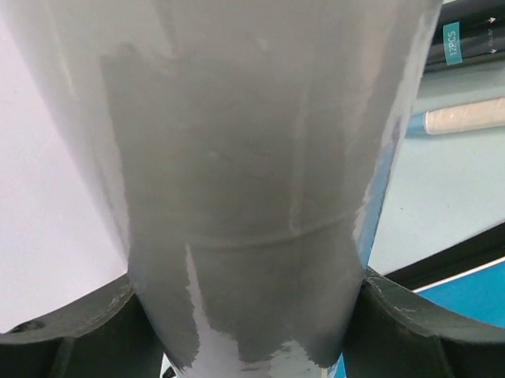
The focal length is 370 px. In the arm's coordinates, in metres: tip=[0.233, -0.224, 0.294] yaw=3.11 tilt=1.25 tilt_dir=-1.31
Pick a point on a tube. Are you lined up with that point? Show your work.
Tube: pixel (230, 113)
Spot straight below the gripper: (445, 283)
Error right in the image ~ 0.066 m, after correcting for the viewing angle (in raw pixels, the point is left of the landing spot)
Error up in the image ~ 0.005 m
Image right, in the arm's axes = (cos(yaw), sin(yaw)) = (cos(3.11), sin(3.11)) = (-1.000, 0.032)
Image up, in the arm's axes = (-sin(yaw), cos(yaw)) = (-0.032, -1.000)
Move = error right * image right + error up * image up = 0.066 * (-1.000, 0.032) + 0.005 * (-0.032, -1.000) = (-0.066, -0.003) m
Target = tip + move = (0.233, -0.224) + (-0.066, -0.003) = (0.167, -0.227) m
Distance to move = sqrt((-0.066)**2 + (-0.003)**2) = 0.066 m
Lined up (within 0.02 m)? 0.066 >= 0.02, so no
